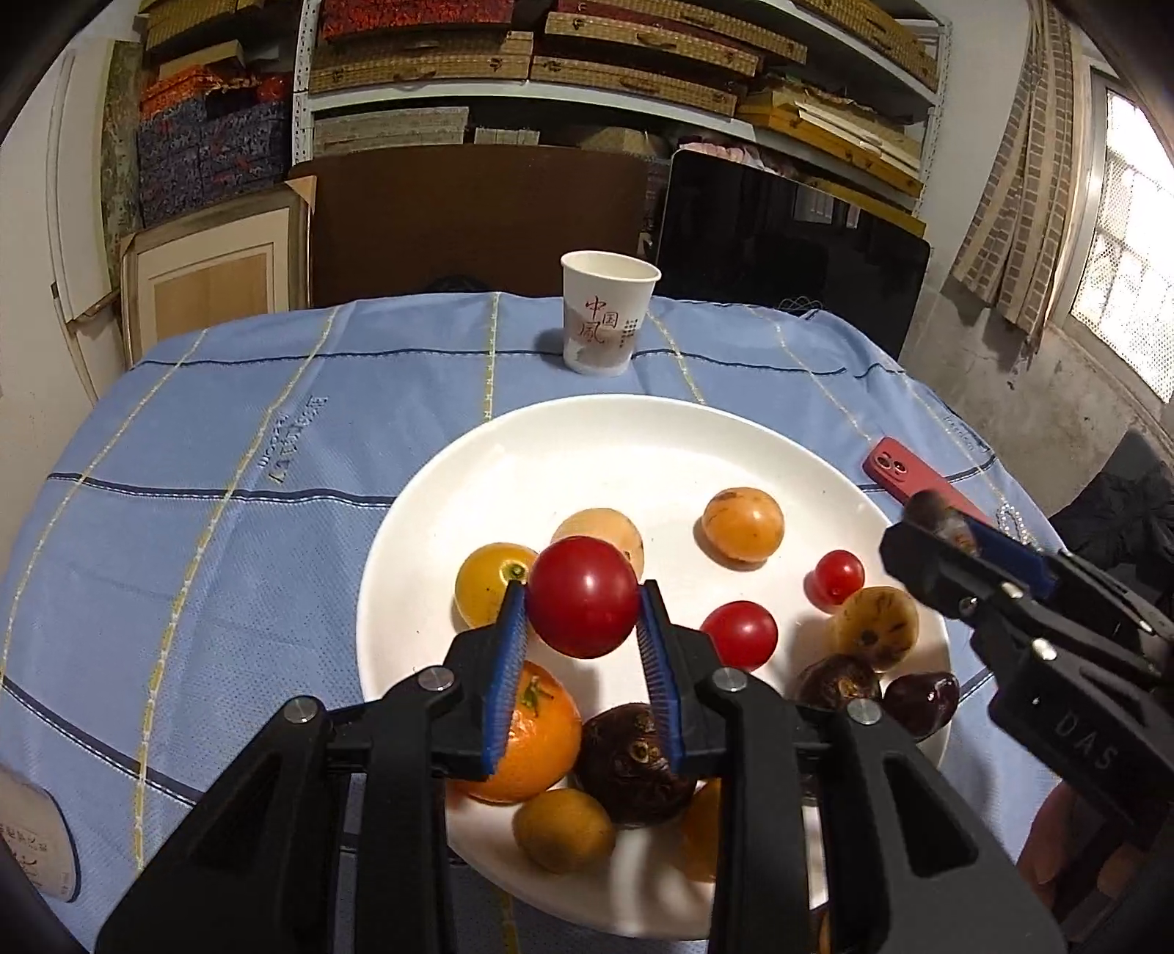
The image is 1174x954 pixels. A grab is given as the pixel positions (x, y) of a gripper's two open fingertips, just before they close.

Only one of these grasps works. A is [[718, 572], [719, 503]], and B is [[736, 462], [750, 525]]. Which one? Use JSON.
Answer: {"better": "A", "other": "finger_hits_object"}

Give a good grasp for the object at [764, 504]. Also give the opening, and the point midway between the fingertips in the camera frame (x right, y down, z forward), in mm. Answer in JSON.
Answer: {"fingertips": [[671, 524], [794, 540]], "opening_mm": 69, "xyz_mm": [78, 25, 216]}

